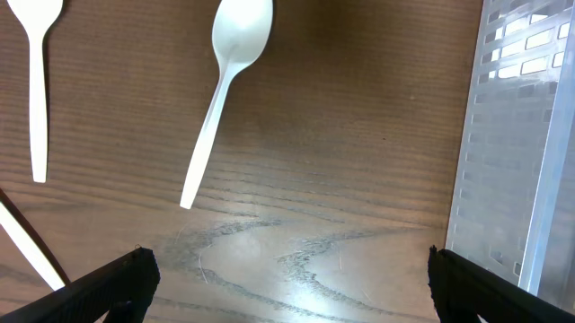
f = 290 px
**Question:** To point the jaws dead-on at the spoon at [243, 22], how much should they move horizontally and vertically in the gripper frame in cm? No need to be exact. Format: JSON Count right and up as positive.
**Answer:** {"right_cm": -3, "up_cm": 7}

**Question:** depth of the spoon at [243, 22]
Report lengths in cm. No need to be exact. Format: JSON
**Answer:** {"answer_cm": 20}

